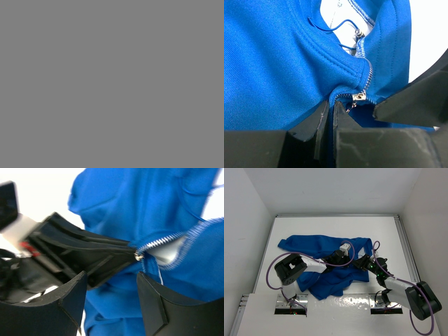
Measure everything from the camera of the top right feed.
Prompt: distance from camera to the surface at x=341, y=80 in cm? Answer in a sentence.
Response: From where the picture was taken, the surface at x=341, y=80 is about 14.3 cm away.

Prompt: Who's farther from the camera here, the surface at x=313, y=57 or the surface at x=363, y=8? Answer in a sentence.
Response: When the surface at x=313, y=57 and the surface at x=363, y=8 are compared by camera distance, the farther is the surface at x=363, y=8.

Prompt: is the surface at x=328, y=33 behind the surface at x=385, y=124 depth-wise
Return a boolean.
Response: true

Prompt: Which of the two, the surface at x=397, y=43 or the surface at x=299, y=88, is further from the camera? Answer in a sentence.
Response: Between the surface at x=397, y=43 and the surface at x=299, y=88, the greater distance from the camera belongs to the surface at x=397, y=43.

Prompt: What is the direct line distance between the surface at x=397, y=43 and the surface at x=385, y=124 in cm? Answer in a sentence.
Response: Going straight from the surface at x=397, y=43 to the surface at x=385, y=124 covers 10.0 cm.

